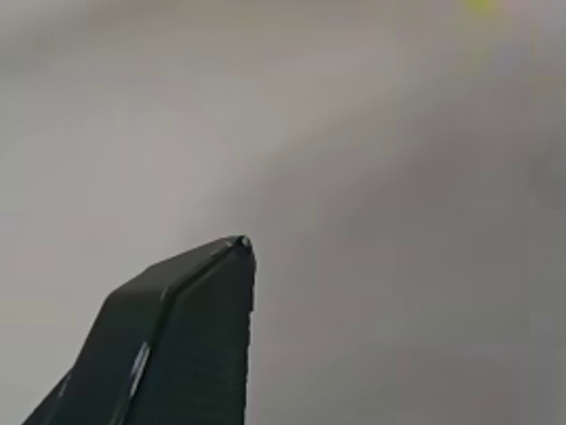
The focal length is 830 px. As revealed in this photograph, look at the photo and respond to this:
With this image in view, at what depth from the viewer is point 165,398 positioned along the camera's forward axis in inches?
2.87

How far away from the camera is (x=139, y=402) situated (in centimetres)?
6.9

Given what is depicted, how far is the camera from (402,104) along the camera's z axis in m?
0.145

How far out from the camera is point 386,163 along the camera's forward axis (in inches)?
5.58

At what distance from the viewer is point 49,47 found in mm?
141

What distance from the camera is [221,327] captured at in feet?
0.303

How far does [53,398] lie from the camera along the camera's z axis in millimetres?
71
